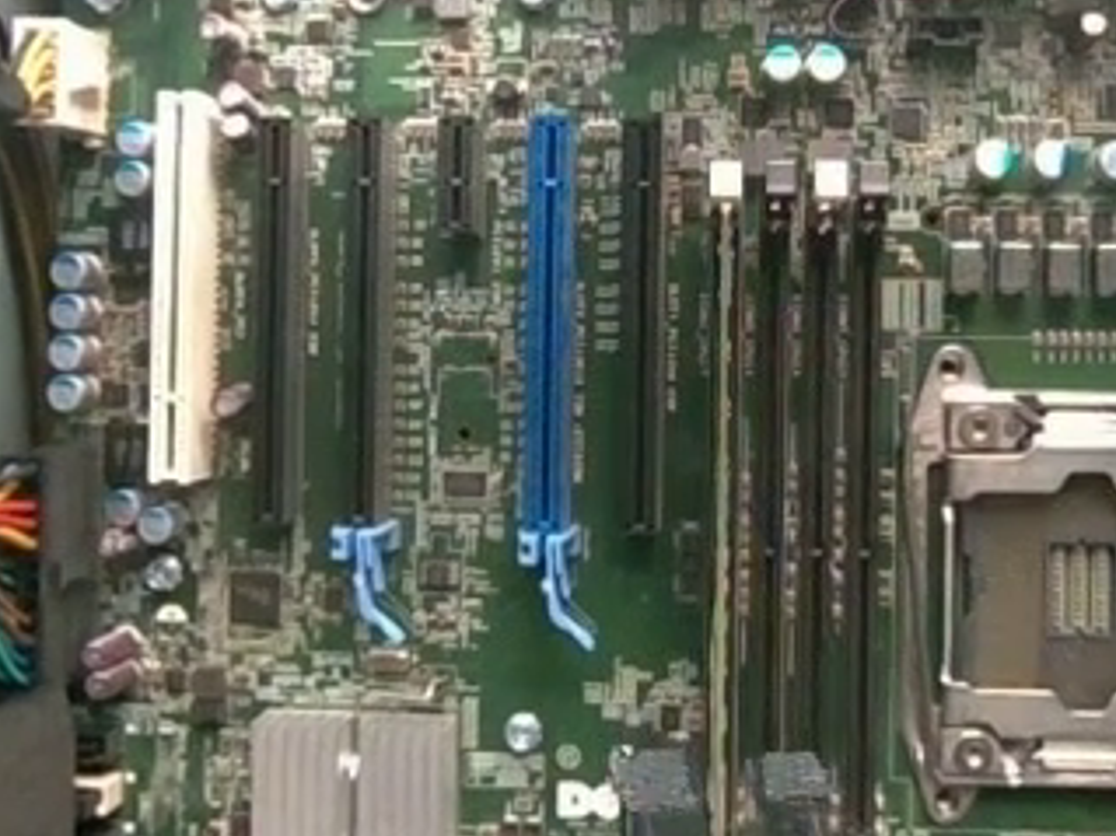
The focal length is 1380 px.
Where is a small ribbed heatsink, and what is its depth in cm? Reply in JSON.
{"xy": [351, 802], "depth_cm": 30.1}
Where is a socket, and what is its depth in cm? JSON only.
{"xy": [1093, 589], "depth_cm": 29.8}
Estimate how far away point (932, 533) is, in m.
0.299
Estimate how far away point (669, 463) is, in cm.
30.6
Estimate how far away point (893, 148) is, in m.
0.305
